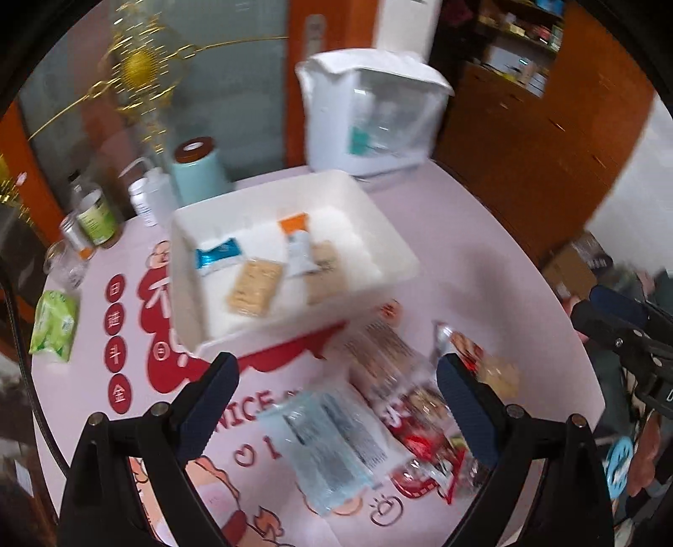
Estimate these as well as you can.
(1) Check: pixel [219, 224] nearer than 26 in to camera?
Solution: Yes
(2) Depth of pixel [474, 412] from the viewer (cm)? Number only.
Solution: 7.5
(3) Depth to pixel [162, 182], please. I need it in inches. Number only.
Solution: 14.7
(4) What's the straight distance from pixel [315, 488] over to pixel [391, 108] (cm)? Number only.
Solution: 58.7
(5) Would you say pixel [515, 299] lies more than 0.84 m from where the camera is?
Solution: No
